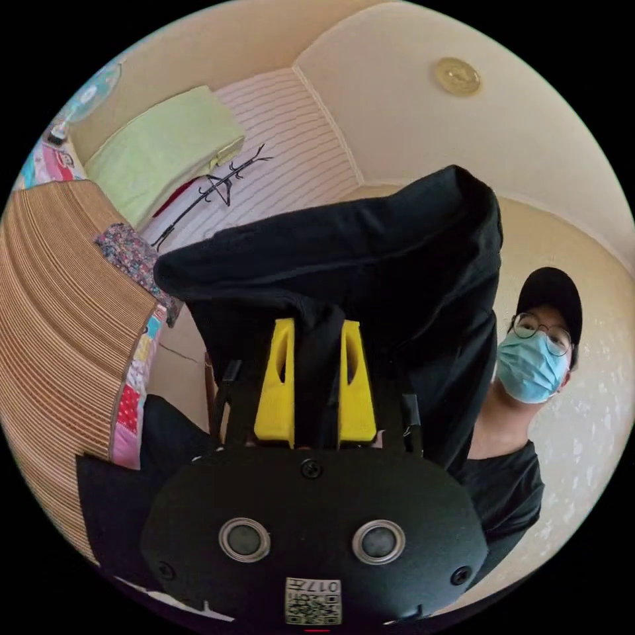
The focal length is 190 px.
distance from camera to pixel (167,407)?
Roughly 40.8 cm
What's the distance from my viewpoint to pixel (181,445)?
Roughly 34.1 cm
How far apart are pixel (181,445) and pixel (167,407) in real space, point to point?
Roughly 13.3 cm
